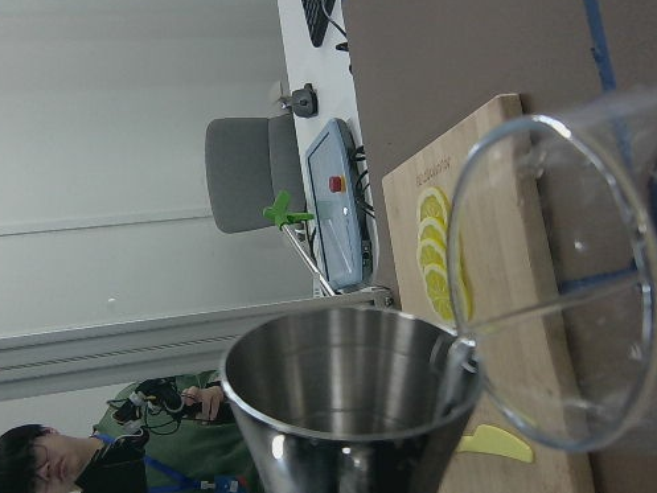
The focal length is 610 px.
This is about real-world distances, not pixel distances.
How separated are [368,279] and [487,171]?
0.602 m

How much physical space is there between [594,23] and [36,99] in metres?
2.616

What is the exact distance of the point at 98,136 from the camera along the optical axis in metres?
2.572

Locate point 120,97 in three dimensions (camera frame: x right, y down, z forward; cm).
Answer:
(-89.9, -64.8, 262.1)

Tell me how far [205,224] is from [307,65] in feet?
4.698

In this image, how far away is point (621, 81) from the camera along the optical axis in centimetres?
35.2

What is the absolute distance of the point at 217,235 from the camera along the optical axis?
8.632 feet

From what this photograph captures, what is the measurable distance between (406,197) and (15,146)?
2354 mm

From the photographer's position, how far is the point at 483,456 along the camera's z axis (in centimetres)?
51.5

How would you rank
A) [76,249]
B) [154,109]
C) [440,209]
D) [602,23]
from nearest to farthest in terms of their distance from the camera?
[602,23], [440,209], [76,249], [154,109]

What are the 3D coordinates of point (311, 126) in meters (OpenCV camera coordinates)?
(-0.038, -0.262, 1.337)

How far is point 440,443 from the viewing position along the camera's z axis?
6.93 inches

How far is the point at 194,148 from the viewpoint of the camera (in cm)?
266.7

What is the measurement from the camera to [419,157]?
570 millimetres

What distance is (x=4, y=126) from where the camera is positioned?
248.6cm

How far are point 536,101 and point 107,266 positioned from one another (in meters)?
2.330

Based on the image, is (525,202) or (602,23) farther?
(525,202)

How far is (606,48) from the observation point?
36.1cm

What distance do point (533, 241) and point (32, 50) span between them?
8.777 ft

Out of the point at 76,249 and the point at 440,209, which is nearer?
the point at 440,209

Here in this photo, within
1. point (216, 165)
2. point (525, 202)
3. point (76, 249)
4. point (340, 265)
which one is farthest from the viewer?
point (76, 249)

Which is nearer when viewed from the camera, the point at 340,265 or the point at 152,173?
the point at 340,265

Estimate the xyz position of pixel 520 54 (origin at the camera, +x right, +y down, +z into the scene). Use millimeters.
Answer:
(134, -135, 438)
